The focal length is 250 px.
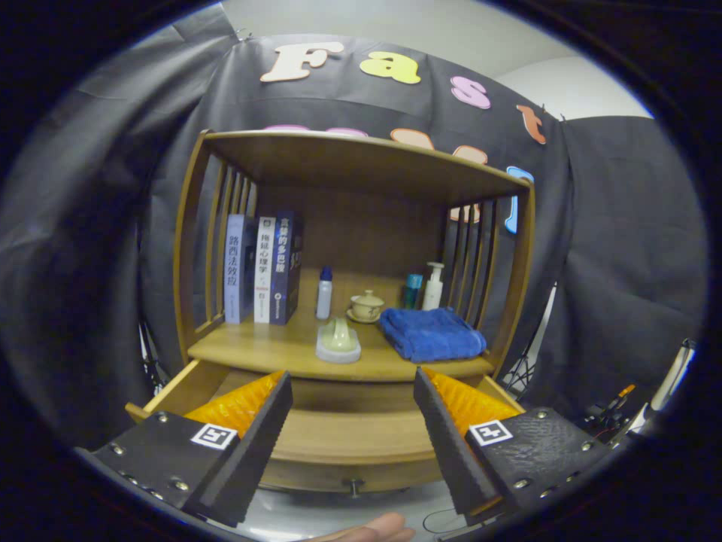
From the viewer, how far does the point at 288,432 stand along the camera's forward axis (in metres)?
0.288

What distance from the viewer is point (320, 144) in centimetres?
31.7

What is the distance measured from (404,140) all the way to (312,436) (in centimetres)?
86.0

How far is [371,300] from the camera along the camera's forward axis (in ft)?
1.894

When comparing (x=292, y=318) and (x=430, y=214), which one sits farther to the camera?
(x=430, y=214)

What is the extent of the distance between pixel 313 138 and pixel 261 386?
1.114 ft

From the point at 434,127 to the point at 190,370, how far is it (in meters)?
0.963

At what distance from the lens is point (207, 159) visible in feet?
0.944

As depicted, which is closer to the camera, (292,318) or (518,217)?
(518,217)

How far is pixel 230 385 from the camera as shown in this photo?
1.231 ft

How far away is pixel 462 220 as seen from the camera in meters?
0.605

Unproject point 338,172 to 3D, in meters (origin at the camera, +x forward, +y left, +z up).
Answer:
(0.464, 0.045, 0.230)

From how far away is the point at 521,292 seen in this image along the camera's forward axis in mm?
363

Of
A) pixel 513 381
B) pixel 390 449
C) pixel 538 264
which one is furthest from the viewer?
pixel 513 381

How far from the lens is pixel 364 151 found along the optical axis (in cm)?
33.7

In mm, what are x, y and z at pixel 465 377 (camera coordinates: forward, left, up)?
(386, -195, -223)

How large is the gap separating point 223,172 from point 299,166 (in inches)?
5.83

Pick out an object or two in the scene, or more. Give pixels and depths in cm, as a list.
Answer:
- folded blue towel (432, 335): 40.4 cm
- blue cap (326, 274): 56.8 cm
- pump bottle (433, 286): 62.1 cm
- countertop (267, 350): 37.0 cm
- wooden cabinet (192, 248): 30.2 cm
- saucer (364, 318): 57.2 cm
